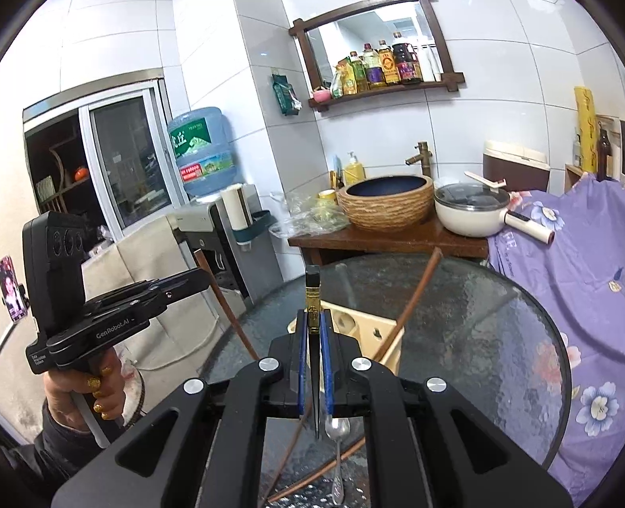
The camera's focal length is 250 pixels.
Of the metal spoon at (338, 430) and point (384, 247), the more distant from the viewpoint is point (384, 247).
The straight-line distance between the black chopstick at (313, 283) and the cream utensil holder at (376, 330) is 9.2 inches.
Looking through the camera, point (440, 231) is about 30.8 inches away.
